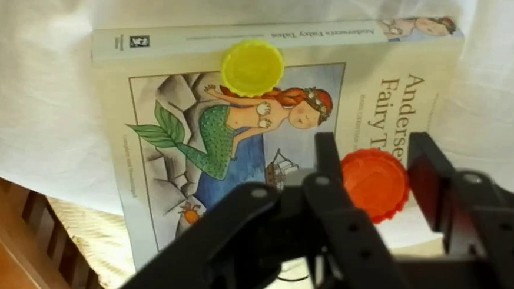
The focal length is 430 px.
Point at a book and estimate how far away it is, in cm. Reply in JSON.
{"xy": [202, 139], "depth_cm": 23.8}
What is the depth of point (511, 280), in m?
0.079
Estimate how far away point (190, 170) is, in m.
0.245
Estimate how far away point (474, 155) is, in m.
0.335
